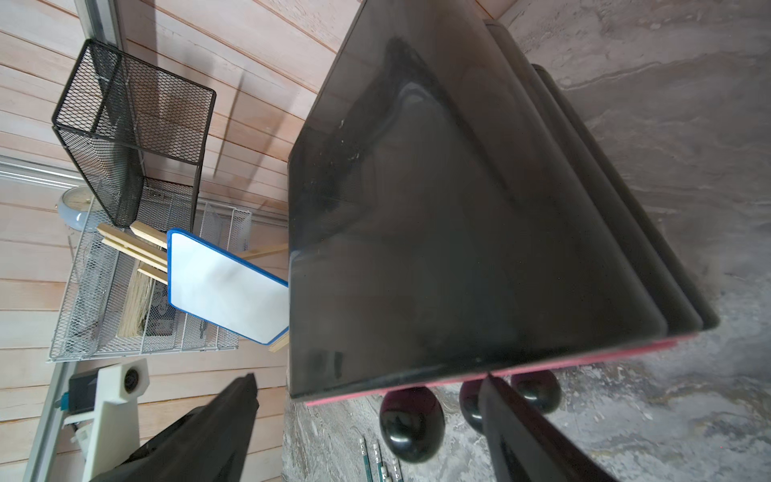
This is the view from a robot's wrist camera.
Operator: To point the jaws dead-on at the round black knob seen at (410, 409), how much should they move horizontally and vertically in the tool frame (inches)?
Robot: right: 0.7, down: 1.3
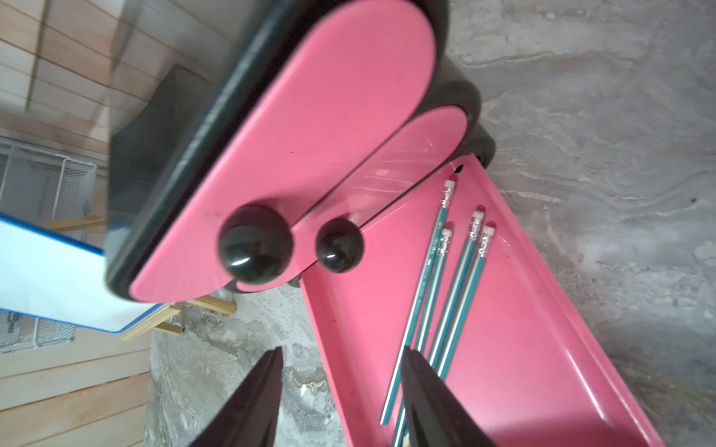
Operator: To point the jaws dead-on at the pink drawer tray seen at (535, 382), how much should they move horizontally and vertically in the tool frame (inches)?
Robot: right: 4.7, down: 2.6
